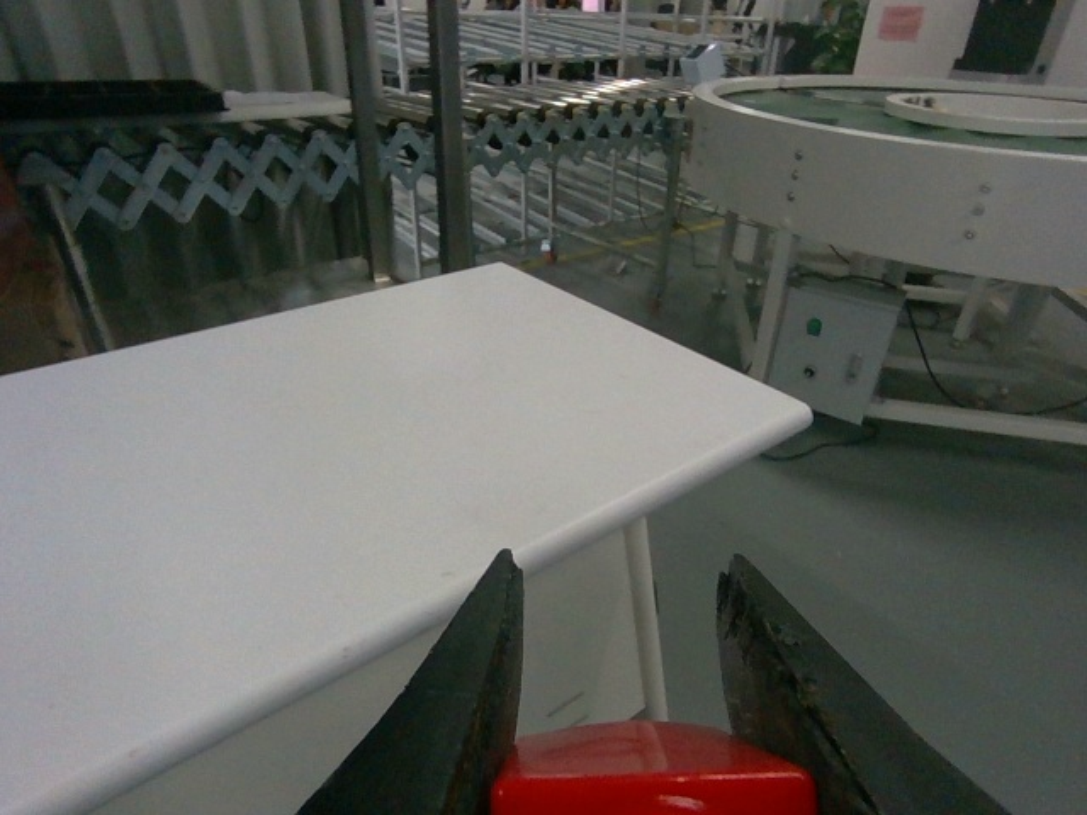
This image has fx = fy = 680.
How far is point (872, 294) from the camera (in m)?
1.604
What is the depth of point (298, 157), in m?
1.633
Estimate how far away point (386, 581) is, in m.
0.419
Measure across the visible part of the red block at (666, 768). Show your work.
True span: about 3.2 cm
Edges: (503, 768), (800, 768)
Span in the image = 800 - 503 = 297 px
